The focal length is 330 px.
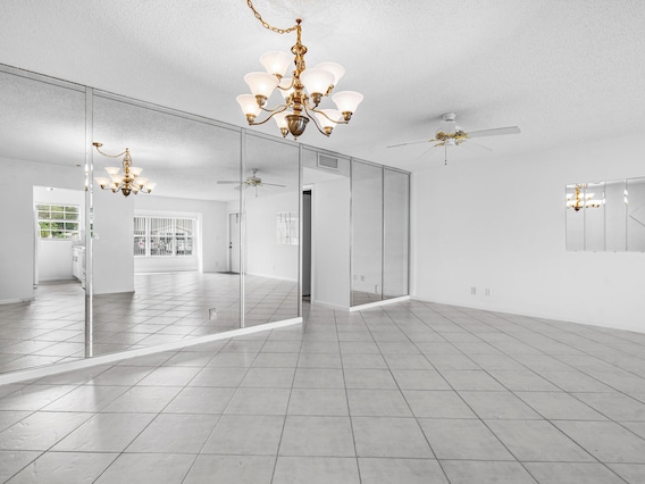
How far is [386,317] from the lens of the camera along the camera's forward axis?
5.30m

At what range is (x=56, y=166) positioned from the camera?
3449 millimetres

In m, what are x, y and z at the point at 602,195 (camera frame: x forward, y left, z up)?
(4.86, -4.11, 0.67)

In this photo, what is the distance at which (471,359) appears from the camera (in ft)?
11.3

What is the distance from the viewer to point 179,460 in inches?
70.8

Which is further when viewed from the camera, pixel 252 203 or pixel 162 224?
pixel 162 224

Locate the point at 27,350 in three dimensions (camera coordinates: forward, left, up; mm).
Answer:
(3211, 2884, -1062)

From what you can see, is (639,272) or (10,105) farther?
(639,272)

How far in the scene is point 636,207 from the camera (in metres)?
4.61

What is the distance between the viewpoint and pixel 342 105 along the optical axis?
7.85 ft

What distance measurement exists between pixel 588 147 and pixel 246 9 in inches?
206

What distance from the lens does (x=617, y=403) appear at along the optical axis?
2490mm

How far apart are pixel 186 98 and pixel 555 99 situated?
3.84 meters

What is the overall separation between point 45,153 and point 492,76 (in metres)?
4.46

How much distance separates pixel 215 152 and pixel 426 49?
110 inches

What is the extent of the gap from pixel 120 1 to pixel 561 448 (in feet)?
12.5

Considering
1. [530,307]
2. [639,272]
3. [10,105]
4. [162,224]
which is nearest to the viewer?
[10,105]

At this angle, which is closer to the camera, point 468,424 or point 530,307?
point 468,424

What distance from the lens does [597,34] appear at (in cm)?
236

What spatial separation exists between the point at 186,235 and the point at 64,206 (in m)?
3.82

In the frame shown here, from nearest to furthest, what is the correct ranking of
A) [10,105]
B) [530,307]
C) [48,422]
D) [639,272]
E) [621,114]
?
[48,422] → [10,105] → [621,114] → [639,272] → [530,307]

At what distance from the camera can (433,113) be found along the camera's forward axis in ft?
12.5

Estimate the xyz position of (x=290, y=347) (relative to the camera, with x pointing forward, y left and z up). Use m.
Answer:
(3.78, 0.37, -1.21)
